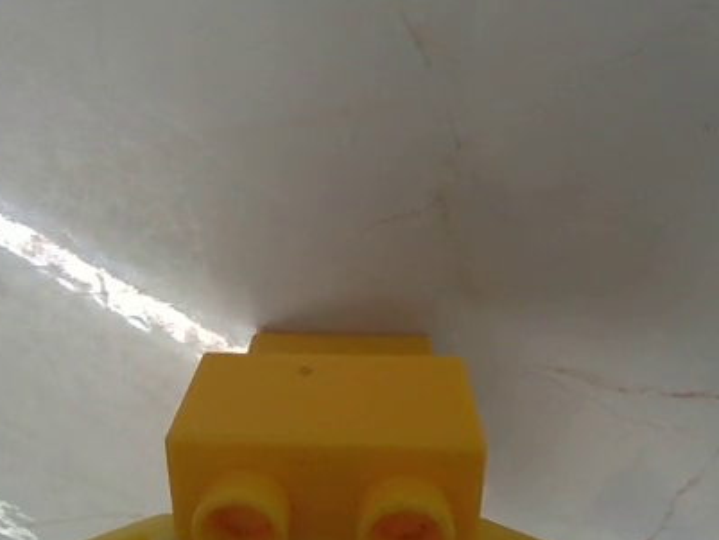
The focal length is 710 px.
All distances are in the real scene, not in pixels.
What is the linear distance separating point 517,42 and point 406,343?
0.052 m

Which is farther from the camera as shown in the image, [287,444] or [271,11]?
[271,11]

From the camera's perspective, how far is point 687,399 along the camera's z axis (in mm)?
130

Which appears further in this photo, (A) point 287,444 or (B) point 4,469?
(B) point 4,469

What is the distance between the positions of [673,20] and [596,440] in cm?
7.3

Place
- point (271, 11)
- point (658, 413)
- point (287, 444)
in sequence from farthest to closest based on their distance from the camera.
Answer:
point (658, 413), point (271, 11), point (287, 444)

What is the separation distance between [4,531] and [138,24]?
11.0 centimetres

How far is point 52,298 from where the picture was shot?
0.415ft

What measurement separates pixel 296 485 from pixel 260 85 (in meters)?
0.067

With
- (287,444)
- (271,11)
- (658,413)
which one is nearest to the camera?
(287,444)

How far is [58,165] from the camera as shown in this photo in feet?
0.389

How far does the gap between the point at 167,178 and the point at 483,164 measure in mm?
53

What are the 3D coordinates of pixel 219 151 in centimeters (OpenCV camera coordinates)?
(-2.3, -2.0, 11.7)

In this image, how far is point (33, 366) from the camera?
5.18 inches

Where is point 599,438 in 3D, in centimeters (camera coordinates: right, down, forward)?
(4.5, 3.2, 13.4)

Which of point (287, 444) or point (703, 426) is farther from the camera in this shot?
point (703, 426)

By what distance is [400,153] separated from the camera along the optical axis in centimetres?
11.7

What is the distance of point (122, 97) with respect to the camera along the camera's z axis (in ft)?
0.376

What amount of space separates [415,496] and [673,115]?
7.8cm

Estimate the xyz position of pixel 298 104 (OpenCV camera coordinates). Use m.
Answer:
(-0.010, -0.027, 0.114)

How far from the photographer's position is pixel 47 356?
0.429ft

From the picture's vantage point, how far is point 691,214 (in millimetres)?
119

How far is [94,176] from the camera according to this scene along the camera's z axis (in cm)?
11.9
